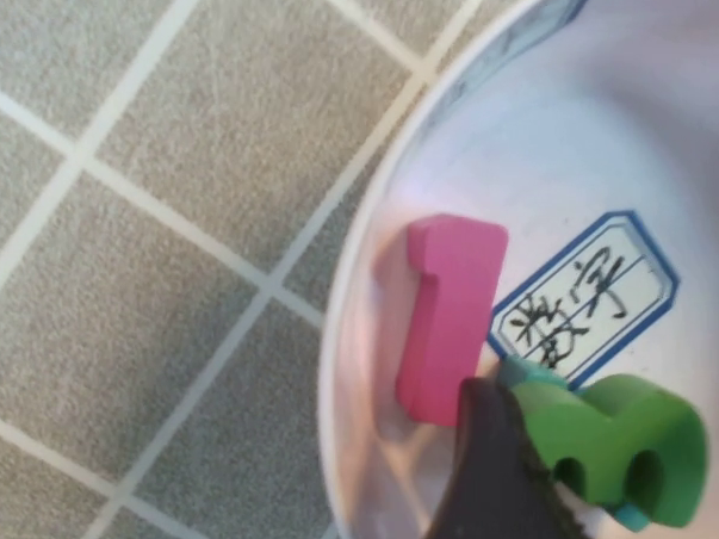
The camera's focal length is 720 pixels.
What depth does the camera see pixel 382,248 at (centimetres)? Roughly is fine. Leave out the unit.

13

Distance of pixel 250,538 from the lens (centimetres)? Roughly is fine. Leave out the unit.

15

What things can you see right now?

Pink piece, green piece, bit of teal, handwritten label, white container, grey tiles.

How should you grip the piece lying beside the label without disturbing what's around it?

Close the jaws gently across its narrow sides and lift it straight up, keeping clear of the container wall.

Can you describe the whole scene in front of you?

I'm looking down into a white, round-edged container resting on a grey tiled surface with pale grout lines. Inside are a pink piece, a green rounded piece with some teal beside or under it, and a blue-bordered label with handwritten characters. A dark, blurry shape, probably part of my gripper, reaches in from the bottom edge.

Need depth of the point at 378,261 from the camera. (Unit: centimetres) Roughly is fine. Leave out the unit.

13

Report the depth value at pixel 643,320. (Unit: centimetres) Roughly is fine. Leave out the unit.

15

